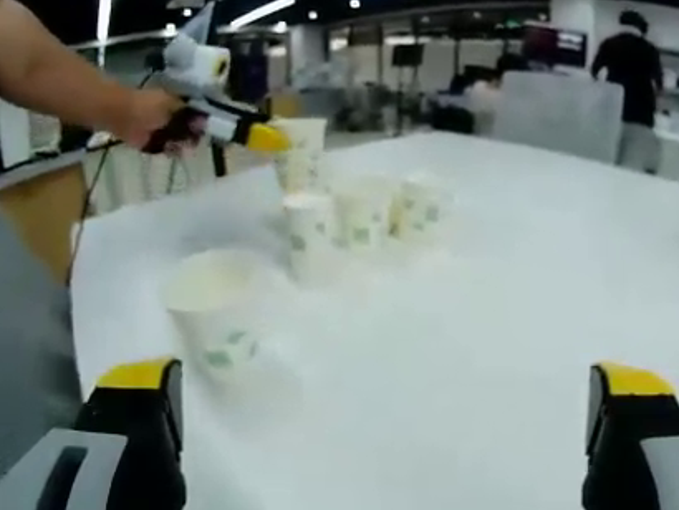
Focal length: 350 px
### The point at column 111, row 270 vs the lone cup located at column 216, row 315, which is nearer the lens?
the lone cup located at column 216, row 315

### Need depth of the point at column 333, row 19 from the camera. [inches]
174.4 in

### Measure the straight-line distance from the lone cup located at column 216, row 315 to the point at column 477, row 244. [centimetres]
33.8 cm

